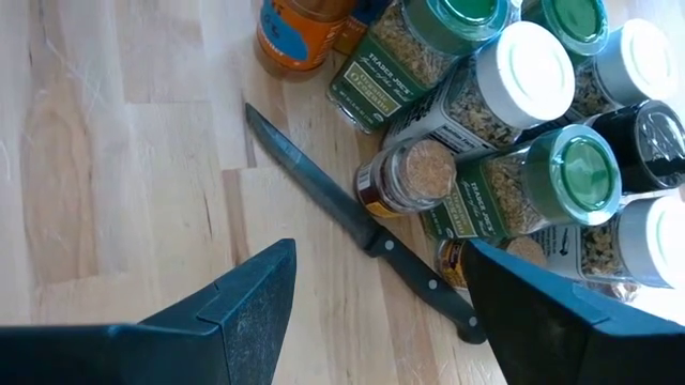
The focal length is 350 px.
Query: Looking at the wrist camera feed, what's the up/down separation between the white-capped jar at pixel (505, 94) and the gripper's pointing line in cm? Roughly is fine.
Result: Up: 4 centimetres
Query: Looking at the wrist camera feed, what's the up/down separation between the orange jar at pixel (301, 26) and the gripper's pointing line in cm? Roughly is fine.
Result: Up: 7 centimetres
Query: Looking at the wrist camera feed, what's the up/down separation between the green-capped jar at pixel (426, 32) and the gripper's pointing line in cm? Roughly is fine.
Result: Up: 7 centimetres
Query: What about the dark-handled knife at pixel (377, 241), within 20 centimetres of the jaw tips?
Result: Yes
Query: remaining fingertip advance to the green-capped jar at pixel (426, 32) in cm? Roughly is fine.
Result: Approximately 6 centimetres
